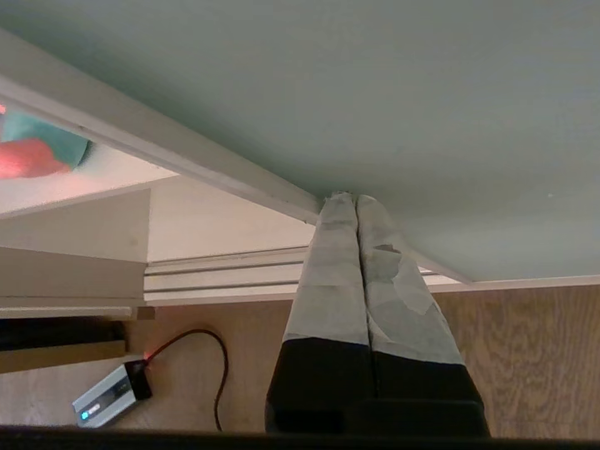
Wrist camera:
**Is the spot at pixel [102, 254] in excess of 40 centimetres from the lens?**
Yep

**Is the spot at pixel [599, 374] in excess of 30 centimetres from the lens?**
Yep

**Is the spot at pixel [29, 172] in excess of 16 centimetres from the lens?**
Yep

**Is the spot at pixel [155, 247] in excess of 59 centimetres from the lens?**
Yep

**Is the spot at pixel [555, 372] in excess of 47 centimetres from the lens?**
Yep

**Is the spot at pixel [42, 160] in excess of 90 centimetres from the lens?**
Nope

